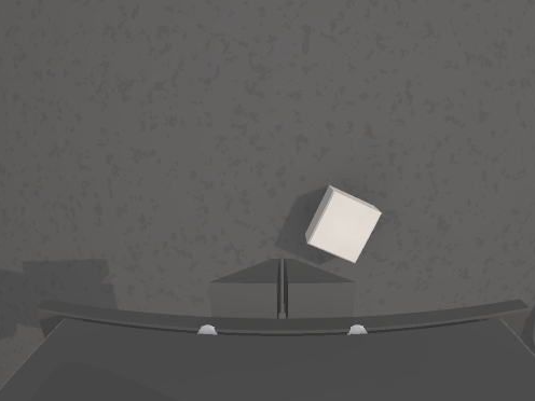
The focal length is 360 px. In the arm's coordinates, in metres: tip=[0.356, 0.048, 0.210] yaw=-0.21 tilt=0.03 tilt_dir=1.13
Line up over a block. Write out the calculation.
Block: pixel (342, 224)
Spot straight below the gripper: (281, 201)
Gap right in the image ≈ 0.039 m
Gap up in the image ≈ -0.011 m
Image right, in the arm's axes = (cos(yaw), sin(yaw)) = (cos(-0.21), sin(-0.21)) = (0.978, -0.208)
Image up, in the arm's axes = (-sin(yaw), cos(yaw)) = (0.208, 0.978)
Move = gap right × image right + gap up × image up = 0.039 × (0.978, -0.208) + (-0.011) × (0.208, 0.978) = (0.036, -0.019) m
Goal = tip + move = (0.356, 0.048) + (0.036, -0.019) = (0.392, 0.029) m
Distance to move = √(0.036² + (-0.019)²) = 0.041 m
Lined up before the move (within 0.02 m)? 0.041 ≥ 0.02, so no
